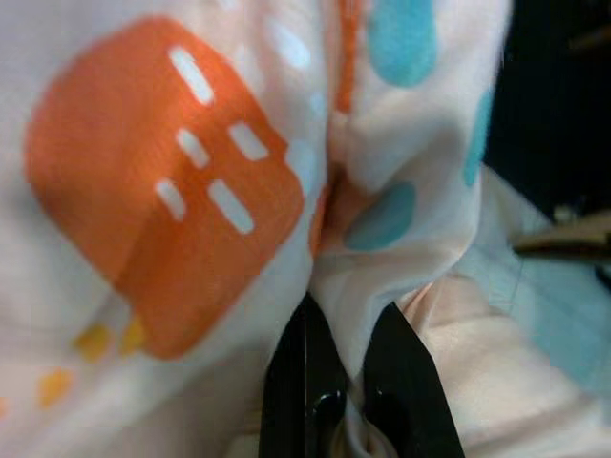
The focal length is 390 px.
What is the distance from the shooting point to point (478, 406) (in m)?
0.089

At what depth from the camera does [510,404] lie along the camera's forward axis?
0.314 ft

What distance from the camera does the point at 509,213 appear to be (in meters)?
0.973

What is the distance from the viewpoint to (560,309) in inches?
34.70

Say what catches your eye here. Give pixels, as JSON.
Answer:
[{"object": "pillow", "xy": [162, 192]}]
